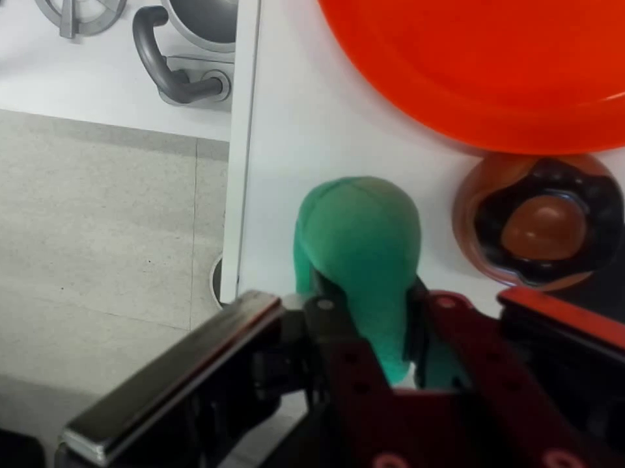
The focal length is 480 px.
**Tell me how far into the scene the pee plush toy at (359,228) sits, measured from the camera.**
0.150 m

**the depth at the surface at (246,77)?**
0.215 m

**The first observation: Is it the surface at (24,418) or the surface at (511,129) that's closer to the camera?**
The surface at (511,129)

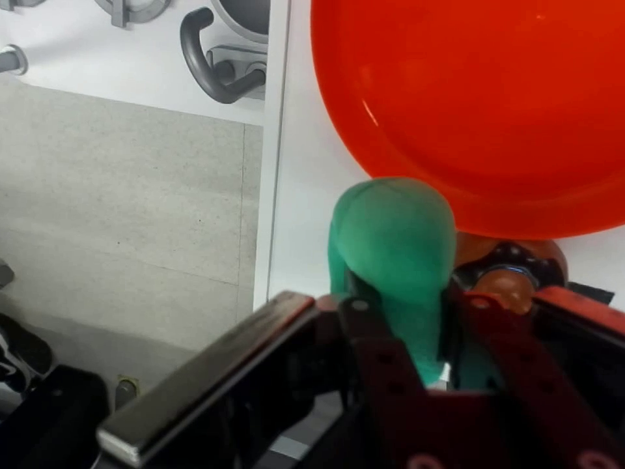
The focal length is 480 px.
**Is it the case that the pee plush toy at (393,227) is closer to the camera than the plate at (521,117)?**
Yes

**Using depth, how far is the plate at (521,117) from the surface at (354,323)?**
0.146 m

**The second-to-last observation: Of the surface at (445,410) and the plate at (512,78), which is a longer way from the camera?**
The plate at (512,78)

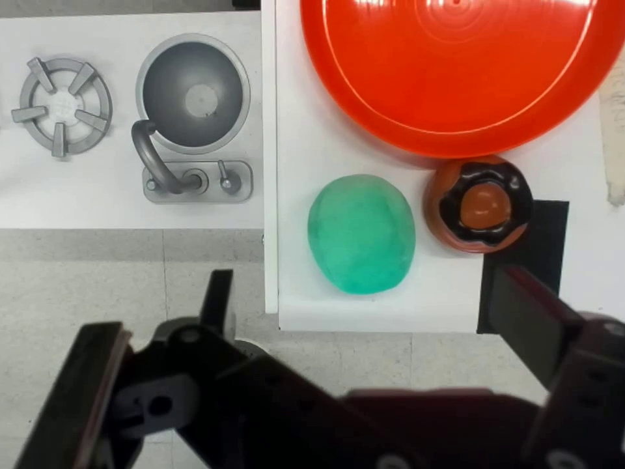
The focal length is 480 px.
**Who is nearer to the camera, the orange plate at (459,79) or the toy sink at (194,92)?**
The orange plate

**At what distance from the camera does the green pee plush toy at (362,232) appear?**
0.258 m

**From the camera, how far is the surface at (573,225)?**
0.312 m

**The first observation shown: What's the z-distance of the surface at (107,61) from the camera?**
0.589 m

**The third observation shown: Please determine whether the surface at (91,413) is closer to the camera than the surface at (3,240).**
Yes

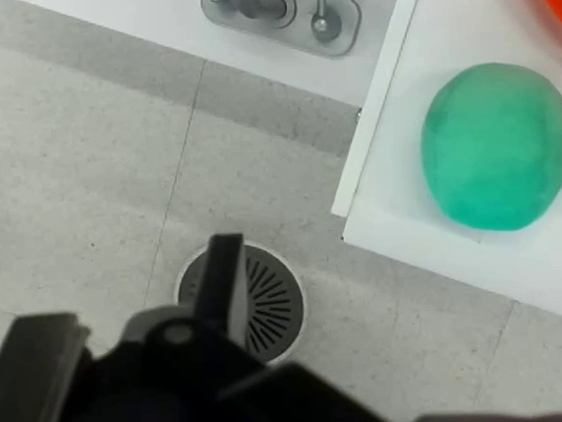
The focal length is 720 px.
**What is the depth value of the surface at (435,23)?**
0.322 m

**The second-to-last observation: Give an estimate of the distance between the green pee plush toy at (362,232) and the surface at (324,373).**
0.993 m

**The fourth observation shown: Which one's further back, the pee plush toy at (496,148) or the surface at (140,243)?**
The surface at (140,243)

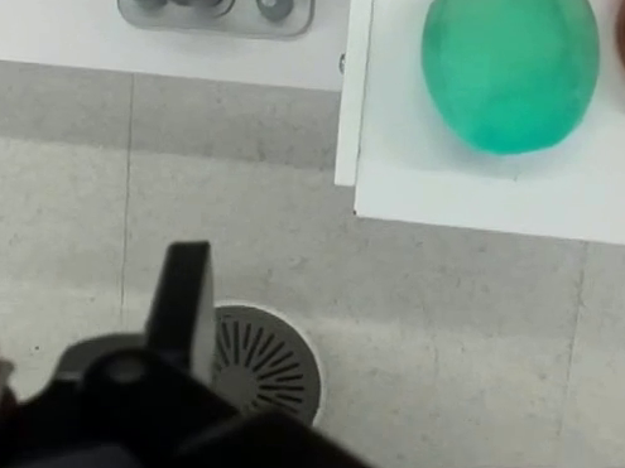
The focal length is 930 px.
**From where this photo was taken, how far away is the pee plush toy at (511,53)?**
0.302 m

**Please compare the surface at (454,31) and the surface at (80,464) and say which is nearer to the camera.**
The surface at (80,464)

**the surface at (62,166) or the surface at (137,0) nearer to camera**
The surface at (137,0)

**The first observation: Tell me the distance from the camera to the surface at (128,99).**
0.603 m

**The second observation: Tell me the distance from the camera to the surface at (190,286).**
1.401 m

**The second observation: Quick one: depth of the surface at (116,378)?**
1.691 m

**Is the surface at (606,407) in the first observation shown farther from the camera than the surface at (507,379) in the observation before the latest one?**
No

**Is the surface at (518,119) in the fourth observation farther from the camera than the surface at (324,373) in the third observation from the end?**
No

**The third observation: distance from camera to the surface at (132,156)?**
0.667 m

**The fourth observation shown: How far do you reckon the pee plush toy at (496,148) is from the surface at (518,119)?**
0.014 m

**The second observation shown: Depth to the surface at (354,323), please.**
0.118 m

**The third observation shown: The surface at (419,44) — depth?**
0.290 m

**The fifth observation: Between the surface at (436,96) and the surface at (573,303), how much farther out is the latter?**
0.889 m

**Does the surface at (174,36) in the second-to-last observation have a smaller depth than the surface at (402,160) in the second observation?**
No

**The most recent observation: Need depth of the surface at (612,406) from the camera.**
1.237 m

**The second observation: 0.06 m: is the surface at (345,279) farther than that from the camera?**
Yes

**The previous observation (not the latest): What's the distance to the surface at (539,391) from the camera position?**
1.199 m

